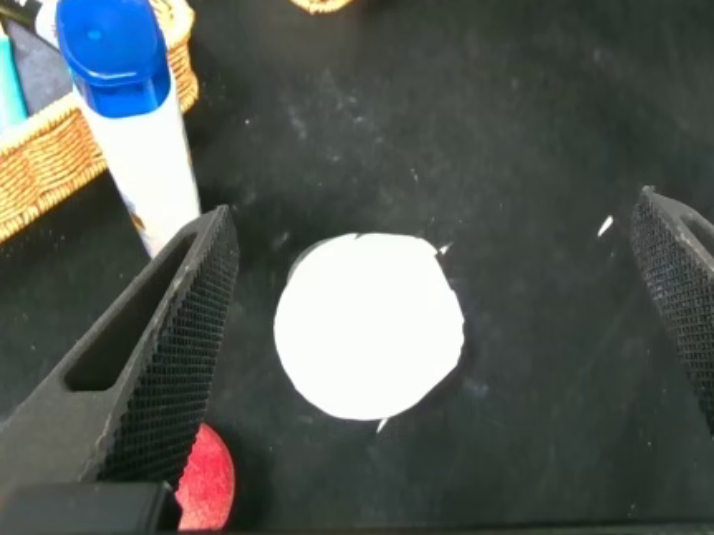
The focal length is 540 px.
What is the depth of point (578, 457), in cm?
31.6
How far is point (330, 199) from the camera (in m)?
0.353
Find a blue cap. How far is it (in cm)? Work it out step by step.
Pixel: (111, 40)
Edges: (66, 59), (164, 45)
Span in pixels = √((164 - 66)² + (59 - 45)²) = 99 px
Real span ≈ 3.0 cm
Depth = focal length · real span / span in pixels = 540 · 3.0 / 99 = 16.4 cm
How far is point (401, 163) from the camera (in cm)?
37.7
